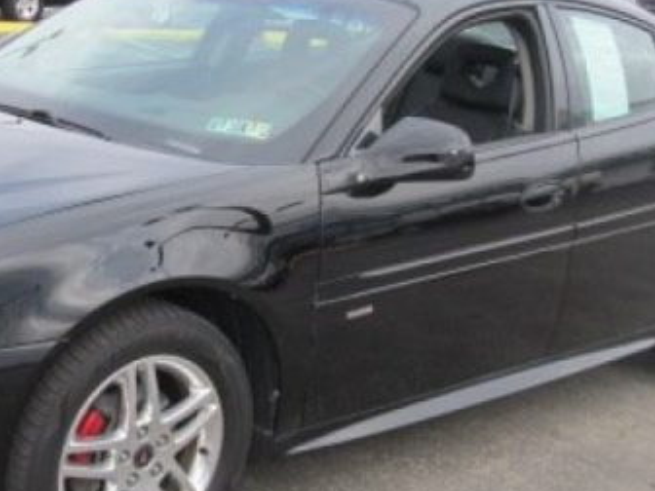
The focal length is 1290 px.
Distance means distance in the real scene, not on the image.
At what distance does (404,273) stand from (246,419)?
26.8 inches

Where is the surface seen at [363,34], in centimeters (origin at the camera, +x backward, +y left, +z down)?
(-403, -11, -66)

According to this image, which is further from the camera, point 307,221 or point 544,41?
point 544,41

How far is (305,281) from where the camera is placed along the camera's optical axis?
3505 mm

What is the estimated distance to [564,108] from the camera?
451 cm

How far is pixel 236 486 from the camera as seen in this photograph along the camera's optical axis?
3542 millimetres

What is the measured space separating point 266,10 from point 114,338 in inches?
62.3

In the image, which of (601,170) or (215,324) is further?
(601,170)

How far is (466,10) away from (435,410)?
1.27 metres

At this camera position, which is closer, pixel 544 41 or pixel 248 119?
pixel 248 119

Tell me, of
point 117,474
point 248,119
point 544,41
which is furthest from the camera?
point 544,41

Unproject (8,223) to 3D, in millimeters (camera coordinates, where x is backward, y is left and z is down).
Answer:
(-2969, 750, -52)

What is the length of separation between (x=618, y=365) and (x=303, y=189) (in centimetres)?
256

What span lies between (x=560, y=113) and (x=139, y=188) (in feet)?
5.86

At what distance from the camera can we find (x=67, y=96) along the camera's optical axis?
4.04 metres

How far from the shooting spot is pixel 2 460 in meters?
2.93

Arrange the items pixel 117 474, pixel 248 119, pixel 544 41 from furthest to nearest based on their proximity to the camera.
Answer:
1. pixel 544 41
2. pixel 248 119
3. pixel 117 474

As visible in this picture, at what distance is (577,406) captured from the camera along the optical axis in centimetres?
507

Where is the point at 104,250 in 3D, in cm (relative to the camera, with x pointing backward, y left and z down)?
(-304, 53, 1)

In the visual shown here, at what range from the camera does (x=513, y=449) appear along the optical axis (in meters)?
4.54

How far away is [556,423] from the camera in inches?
191

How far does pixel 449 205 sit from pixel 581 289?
2.73ft

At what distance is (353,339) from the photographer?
3.70 metres
